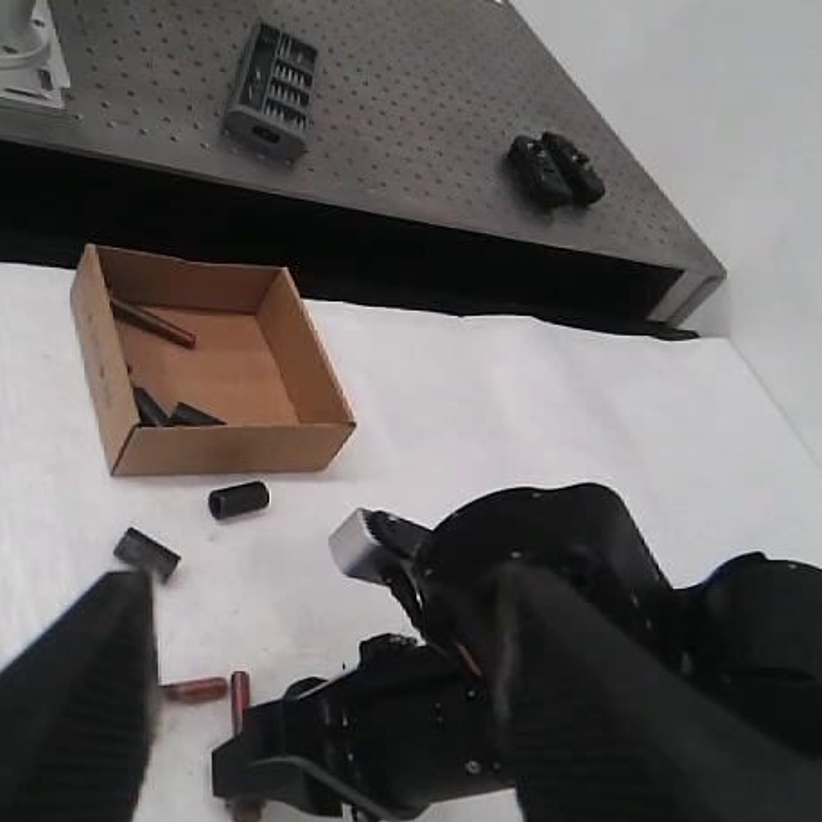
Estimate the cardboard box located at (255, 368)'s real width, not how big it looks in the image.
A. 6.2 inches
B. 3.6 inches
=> A.
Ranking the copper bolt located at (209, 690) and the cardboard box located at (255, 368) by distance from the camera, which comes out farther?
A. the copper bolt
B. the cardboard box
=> B.
